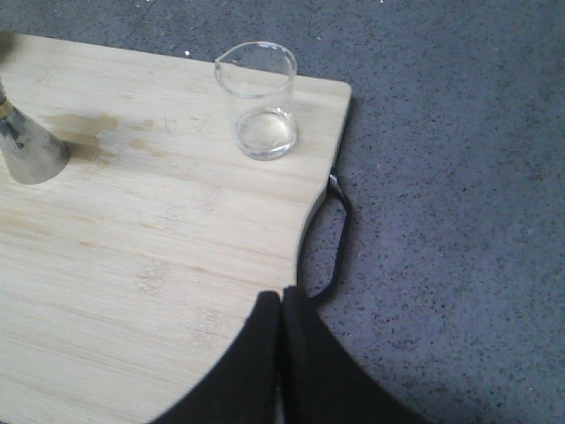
Input: Looking at this photo, what's the depth of pixel [306, 121], in cm? Format: JSON
Output: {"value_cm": 31.1}
Input: Pixel [293, 282] is how far from the camera, in cm? Format: JSON
Output: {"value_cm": 24.3}
Input: Is pixel [421, 411] at a shallower depth than pixel [412, 268]? Format: JSON
Output: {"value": true}
Input: Pixel [328, 382] nearer to the lens than pixel [468, 364]? Format: JSON
Output: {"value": true}
